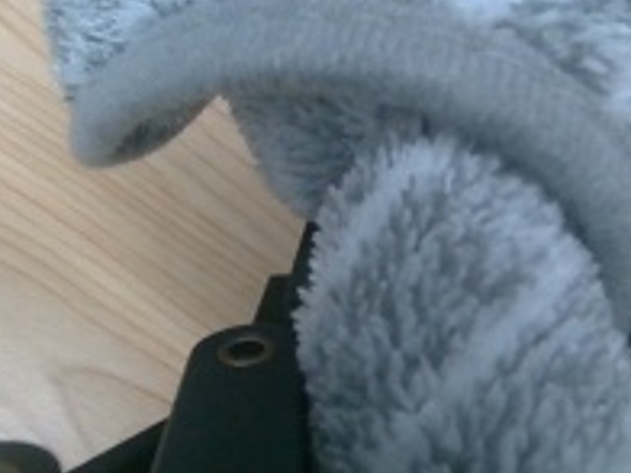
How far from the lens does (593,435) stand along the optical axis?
60mm

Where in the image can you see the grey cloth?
(433, 85)

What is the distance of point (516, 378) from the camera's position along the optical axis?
0.060m

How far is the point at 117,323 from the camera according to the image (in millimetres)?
161

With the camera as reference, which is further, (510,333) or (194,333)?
(194,333)

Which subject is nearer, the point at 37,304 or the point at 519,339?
the point at 519,339

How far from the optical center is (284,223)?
0.159 metres

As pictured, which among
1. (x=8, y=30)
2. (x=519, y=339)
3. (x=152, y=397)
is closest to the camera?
(x=519, y=339)

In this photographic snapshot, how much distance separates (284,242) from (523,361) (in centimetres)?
10.2

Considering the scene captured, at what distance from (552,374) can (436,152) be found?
0.073 ft

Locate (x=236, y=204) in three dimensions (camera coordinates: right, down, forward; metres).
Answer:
(-0.017, -0.007, 0.162)

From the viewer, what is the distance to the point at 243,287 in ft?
0.519

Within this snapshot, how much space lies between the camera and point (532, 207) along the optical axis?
0.062 metres

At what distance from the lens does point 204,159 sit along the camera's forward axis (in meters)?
0.165

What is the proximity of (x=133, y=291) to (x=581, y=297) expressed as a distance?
0.119 meters

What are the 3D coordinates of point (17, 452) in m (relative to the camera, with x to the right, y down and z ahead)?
(-0.027, 0.019, 0.068)

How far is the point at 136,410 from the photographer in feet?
0.517

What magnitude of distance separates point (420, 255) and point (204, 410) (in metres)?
0.025
